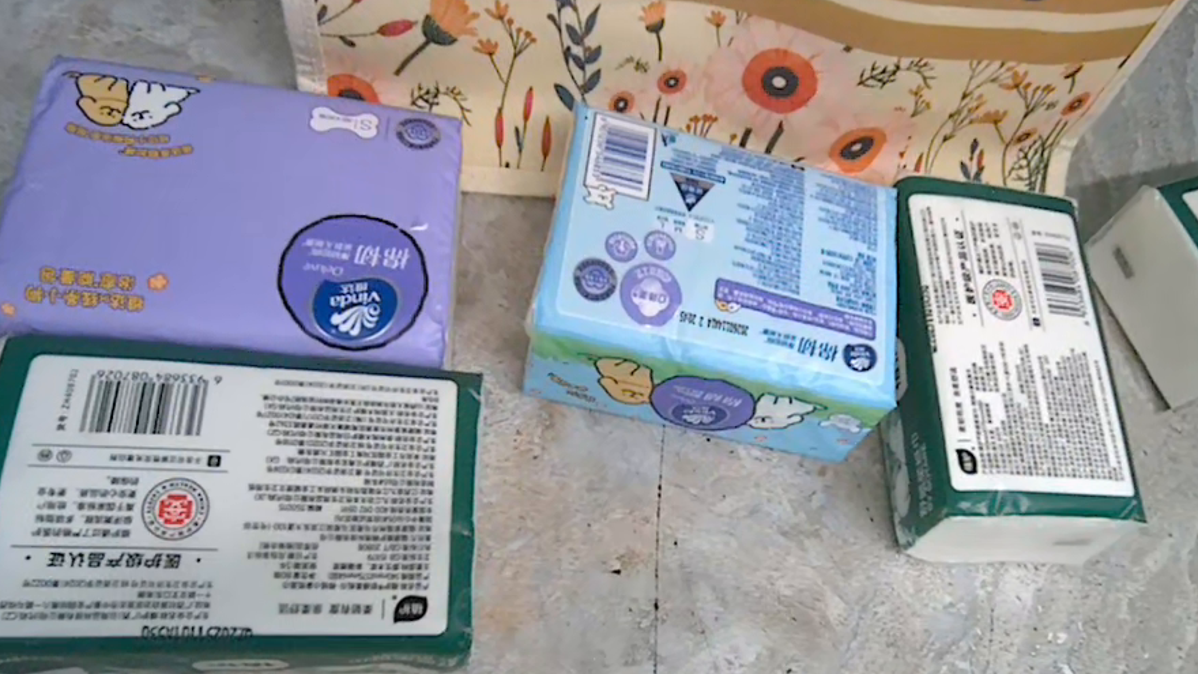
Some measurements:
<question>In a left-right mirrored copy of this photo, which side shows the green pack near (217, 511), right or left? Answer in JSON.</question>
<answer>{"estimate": "right"}</answer>
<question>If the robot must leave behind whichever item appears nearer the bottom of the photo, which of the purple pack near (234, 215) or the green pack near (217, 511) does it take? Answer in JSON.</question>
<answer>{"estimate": "the purple pack"}</answer>
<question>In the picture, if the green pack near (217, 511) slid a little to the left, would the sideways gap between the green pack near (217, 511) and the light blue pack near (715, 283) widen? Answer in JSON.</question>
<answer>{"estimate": "yes"}</answer>
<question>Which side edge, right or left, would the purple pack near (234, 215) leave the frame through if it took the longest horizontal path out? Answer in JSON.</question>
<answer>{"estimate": "right"}</answer>
